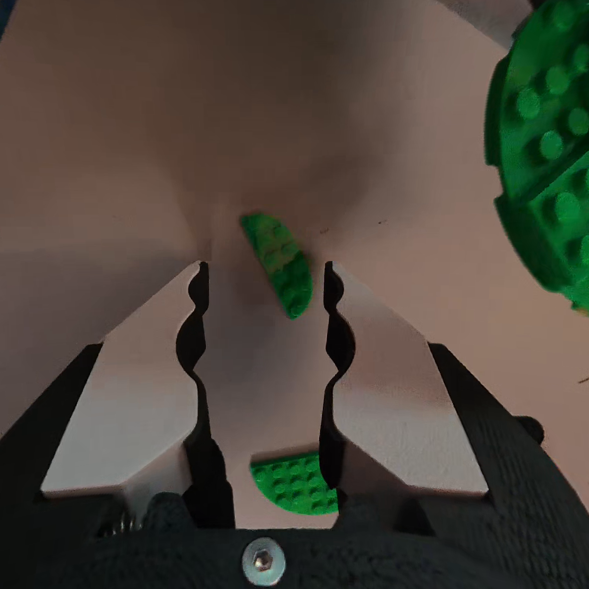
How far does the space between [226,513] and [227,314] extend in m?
0.098

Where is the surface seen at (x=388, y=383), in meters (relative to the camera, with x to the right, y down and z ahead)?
(0.020, 0.019, 0.084)

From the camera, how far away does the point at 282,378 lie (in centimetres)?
17.1

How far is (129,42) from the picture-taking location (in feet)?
0.449

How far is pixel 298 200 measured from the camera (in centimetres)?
15.7

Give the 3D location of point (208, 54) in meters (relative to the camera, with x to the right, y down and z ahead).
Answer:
(-0.033, -0.090, 0.142)

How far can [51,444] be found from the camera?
6.6 cm

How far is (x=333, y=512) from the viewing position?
184 millimetres

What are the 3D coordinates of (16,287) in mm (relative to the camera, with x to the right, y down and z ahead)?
(-113, -2, 146)

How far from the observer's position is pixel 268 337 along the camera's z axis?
166 millimetres

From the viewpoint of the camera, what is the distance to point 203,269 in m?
0.124

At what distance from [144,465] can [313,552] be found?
32 millimetres

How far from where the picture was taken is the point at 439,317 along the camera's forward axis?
0.581 ft

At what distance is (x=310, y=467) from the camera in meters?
0.176
